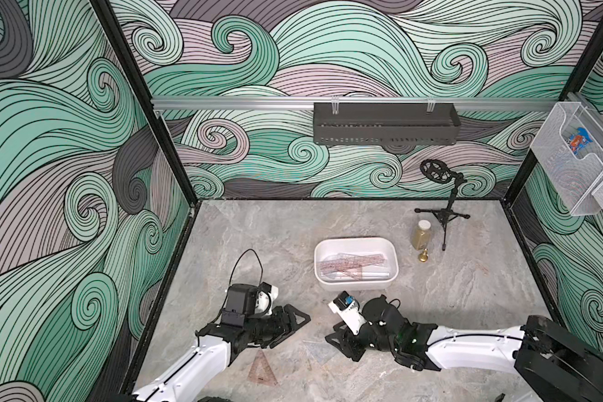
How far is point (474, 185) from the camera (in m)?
1.243
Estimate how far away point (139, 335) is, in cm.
94.9
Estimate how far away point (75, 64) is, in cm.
72.5
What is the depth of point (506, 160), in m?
1.153
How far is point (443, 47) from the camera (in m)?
0.874
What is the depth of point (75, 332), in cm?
71.6
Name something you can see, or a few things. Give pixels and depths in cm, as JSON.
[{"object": "red straight ruler", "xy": [342, 261], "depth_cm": 104.6}, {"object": "white plastic storage box", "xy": [350, 263], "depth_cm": 103.9}, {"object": "pink tall triangle ruler", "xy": [355, 273], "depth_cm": 102.6}, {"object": "spice jar with white lid", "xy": [421, 233], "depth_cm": 103.2}, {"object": "pink small triangle ruler", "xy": [261, 372], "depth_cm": 84.3}, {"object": "black tripod microphone stand", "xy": [439, 171], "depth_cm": 98.5}]
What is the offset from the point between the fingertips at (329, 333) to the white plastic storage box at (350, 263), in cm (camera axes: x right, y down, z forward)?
6.2, -14.7, 21.4
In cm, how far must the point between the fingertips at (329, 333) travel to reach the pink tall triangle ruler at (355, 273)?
24.6
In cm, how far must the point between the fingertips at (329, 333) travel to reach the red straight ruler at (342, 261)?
27.1
